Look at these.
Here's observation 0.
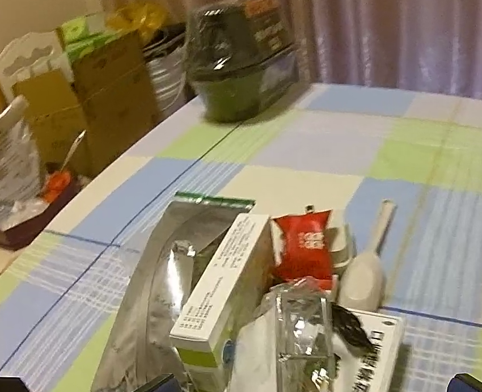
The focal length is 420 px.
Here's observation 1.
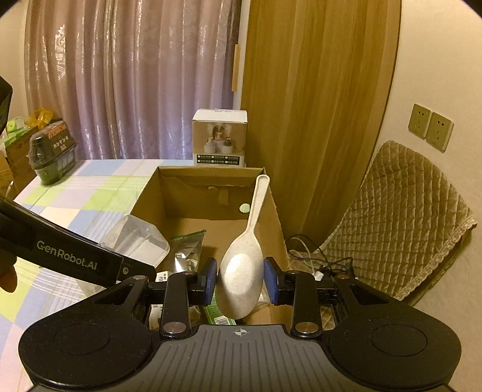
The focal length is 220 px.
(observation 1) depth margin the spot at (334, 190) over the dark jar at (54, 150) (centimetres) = 29.6
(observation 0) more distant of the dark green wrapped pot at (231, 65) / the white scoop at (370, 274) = dark green wrapped pot
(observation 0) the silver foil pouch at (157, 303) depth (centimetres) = 27.0
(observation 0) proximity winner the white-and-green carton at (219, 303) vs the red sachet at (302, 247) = white-and-green carton
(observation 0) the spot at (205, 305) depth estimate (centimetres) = 23.9
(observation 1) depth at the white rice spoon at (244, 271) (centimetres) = 13.5
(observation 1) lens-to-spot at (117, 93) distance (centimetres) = 123.6
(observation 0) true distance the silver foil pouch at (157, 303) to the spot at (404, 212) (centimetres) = 24.7
